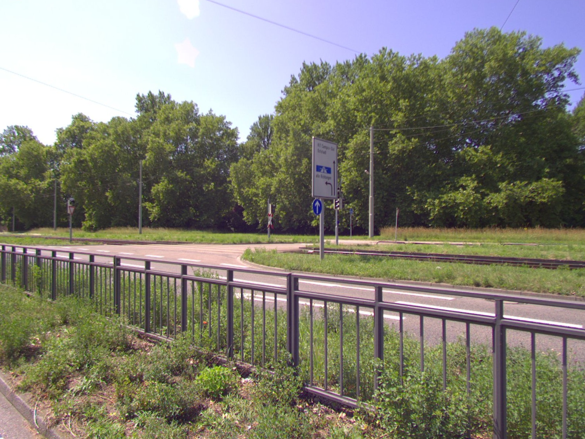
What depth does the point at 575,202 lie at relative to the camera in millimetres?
41756

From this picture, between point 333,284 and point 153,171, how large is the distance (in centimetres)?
6145

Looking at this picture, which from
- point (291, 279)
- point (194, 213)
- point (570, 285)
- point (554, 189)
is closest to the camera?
point (570, 285)

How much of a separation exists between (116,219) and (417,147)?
49.3 metres

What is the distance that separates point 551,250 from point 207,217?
5062cm

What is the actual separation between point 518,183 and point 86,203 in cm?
6495

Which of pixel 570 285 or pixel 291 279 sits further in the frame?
pixel 291 279

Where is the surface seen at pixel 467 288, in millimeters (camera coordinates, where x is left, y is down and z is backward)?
(-4369, 1694, -9903)

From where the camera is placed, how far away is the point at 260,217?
57.7 meters

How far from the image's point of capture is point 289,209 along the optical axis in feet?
172

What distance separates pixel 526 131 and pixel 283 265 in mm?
40608

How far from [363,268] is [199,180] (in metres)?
54.7

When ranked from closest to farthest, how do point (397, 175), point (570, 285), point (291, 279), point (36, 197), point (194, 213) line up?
1. point (570, 285)
2. point (291, 279)
3. point (397, 175)
4. point (194, 213)
5. point (36, 197)

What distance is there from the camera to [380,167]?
4402 cm

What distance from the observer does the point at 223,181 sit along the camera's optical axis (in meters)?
65.2

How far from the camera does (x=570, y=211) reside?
133 feet

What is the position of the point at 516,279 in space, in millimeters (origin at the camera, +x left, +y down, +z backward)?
(-5493, 1440, -9791)

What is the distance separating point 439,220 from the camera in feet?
131

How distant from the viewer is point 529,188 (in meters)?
38.4

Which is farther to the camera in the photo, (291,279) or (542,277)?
(291,279)

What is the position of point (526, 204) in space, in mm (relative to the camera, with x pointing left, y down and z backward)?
(-23181, -1426, -39691)

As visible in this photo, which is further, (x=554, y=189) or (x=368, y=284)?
(x=554, y=189)

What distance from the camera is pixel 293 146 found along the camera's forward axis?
48.6 m
